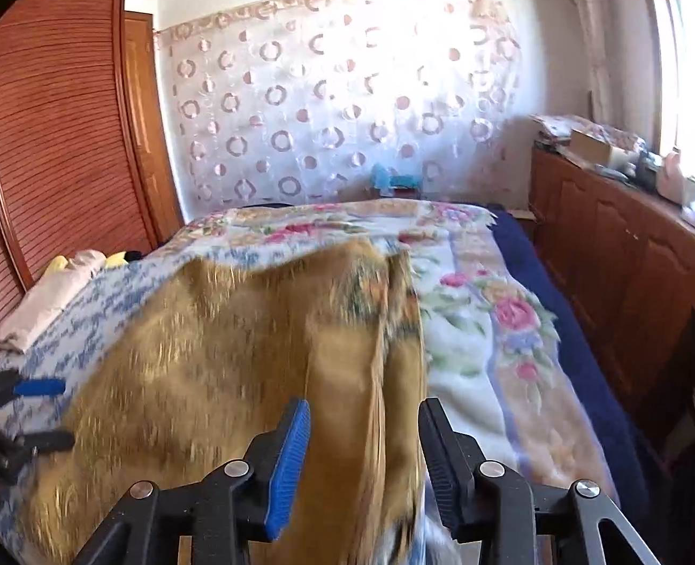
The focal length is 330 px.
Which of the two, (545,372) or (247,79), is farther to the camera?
(247,79)

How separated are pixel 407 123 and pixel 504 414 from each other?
1802 mm

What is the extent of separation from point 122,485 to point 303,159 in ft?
6.890

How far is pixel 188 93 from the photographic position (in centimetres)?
182.2

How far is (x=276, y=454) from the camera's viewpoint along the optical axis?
0.079m

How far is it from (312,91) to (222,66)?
65.7cm

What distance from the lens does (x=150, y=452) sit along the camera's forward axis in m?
0.156

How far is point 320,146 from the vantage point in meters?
1.969

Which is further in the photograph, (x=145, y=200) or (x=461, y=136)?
(x=461, y=136)

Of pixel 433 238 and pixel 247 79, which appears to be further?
pixel 247 79

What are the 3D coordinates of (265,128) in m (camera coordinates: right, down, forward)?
(-0.535, -1.003, 1.936)

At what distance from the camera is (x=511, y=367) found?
1.887 feet

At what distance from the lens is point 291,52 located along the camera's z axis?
165.9 centimetres

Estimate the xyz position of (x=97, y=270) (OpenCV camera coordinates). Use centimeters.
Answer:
(-46.8, -3.9, 49.1)

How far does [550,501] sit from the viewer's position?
0.055m

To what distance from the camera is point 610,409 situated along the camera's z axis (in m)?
0.438

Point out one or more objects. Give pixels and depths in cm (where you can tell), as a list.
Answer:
- wooden cabinet (634, 280): 87.1 cm
- wooden wardrobe (56, 135)
- flowered blanket (500, 322): 69.0 cm

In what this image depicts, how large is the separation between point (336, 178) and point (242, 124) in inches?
28.91
